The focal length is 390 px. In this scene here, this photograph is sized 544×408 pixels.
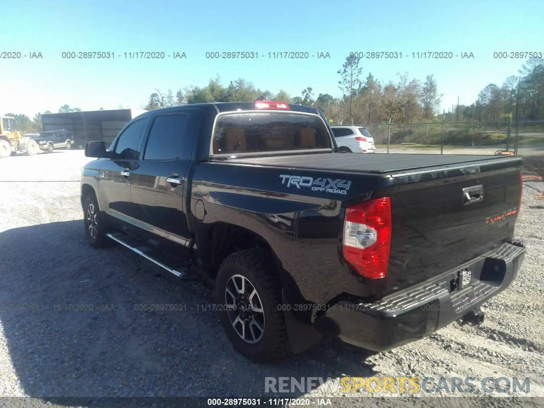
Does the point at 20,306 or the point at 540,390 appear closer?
the point at 540,390

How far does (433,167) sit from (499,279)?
42.3 inches

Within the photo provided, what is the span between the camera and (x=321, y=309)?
7.85 feet

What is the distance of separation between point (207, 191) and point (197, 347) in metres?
1.31

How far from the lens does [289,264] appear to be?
2.48 metres

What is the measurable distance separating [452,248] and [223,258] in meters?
1.82

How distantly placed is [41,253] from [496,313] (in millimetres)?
6013

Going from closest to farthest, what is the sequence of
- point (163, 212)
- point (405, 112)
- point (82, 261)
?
point (163, 212)
point (82, 261)
point (405, 112)

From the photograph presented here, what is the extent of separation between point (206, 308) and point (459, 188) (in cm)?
265

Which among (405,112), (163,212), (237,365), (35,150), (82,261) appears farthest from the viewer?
(405,112)

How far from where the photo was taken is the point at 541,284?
411 centimetres

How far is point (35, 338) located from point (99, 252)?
239 cm

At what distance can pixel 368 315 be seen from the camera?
2.10 meters

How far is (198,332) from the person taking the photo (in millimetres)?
3467

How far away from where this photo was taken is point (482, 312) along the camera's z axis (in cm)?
279

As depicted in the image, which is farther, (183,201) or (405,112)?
(405,112)

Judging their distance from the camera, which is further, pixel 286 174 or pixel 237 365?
pixel 237 365

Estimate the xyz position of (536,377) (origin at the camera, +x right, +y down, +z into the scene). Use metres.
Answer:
(1.85, 1.21, 2.70)

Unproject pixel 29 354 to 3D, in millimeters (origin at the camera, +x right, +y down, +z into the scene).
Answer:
(-2007, 1248, 3191)

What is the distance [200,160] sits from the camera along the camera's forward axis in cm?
344

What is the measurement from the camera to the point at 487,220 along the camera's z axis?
277cm

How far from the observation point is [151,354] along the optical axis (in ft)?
10.3

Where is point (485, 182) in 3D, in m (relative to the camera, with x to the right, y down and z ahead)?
(1.48, -0.15, 2.69)
